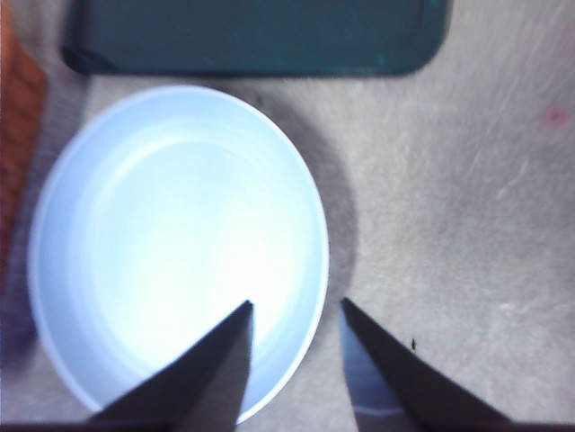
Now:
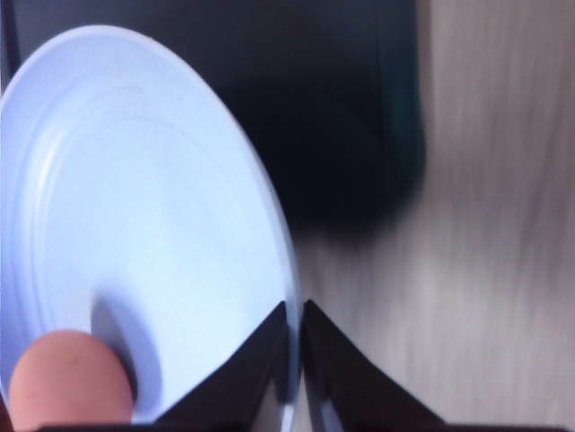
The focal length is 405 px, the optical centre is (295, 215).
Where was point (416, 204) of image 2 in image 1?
[436, 49]
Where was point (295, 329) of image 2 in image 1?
on the gripper
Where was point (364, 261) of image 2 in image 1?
[390, 89]
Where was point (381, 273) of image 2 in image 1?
[401, 97]
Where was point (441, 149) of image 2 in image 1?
[458, 16]
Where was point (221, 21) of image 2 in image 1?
out of view
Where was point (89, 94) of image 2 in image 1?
out of view
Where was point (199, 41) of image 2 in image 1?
out of view
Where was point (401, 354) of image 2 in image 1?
[405, 154]
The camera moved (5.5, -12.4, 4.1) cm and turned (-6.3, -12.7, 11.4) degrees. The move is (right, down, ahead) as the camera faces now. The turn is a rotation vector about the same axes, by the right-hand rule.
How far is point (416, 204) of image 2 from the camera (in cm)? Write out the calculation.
Match in image 1: (436, 49)
Lens distortion: small
Without the rotation = (436, 49) rotated by (6.3, 12.7, -11.4) degrees = (511, -66)
Parallax in y = -66 - 204 = -270 px
Pixels from centre = -66 - 215 = -281 px
Depth = (focal length · move down - pixels from centre · move ahead) / parallax = (405 · (-12.4) - (-281) · 4.1) / (-270) = (-5022 - (-1152.1)) / (-270) = -3869.9 / (-270) = 14.3 cm
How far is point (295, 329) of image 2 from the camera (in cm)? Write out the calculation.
Match in image 1: it moves with the camera, so can't triangulate
Estimated depth ≈ 10.7 cm
